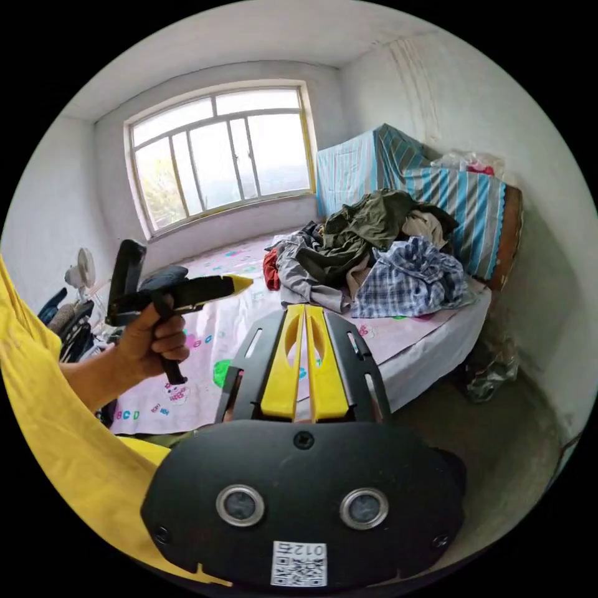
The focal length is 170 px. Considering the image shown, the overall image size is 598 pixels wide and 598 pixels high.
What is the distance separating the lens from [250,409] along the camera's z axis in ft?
0.187

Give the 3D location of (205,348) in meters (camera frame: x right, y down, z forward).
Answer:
(-0.305, 0.146, 0.508)

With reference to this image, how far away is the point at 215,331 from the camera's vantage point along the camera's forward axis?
0.575 meters

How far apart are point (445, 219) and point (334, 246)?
0.573 meters

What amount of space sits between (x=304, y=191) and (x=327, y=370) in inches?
89.27

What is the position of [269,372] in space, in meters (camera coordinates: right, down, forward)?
(-0.013, 0.030, 0.072)

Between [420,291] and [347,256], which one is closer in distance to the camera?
[420,291]

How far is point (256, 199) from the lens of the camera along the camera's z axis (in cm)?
176.8

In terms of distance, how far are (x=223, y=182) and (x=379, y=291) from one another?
197.5cm

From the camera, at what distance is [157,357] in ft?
0.562

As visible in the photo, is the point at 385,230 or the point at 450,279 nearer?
the point at 450,279

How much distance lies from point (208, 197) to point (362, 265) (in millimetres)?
1878

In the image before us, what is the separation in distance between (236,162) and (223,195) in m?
0.405

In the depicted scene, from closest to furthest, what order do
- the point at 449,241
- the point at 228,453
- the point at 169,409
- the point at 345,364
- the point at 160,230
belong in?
the point at 228,453 < the point at 345,364 < the point at 169,409 < the point at 449,241 < the point at 160,230

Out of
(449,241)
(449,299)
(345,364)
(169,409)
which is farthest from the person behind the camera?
(449,241)

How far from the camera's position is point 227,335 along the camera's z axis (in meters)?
0.552

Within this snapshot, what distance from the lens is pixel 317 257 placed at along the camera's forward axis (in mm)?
671

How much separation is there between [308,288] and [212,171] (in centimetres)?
185.6

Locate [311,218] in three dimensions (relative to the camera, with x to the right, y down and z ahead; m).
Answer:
(0.141, -1.003, 1.919)

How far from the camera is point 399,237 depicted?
65.7 cm

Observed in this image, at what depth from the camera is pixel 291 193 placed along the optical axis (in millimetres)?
1850

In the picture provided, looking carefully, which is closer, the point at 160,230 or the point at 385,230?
the point at 385,230

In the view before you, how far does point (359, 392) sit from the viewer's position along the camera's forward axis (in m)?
0.064
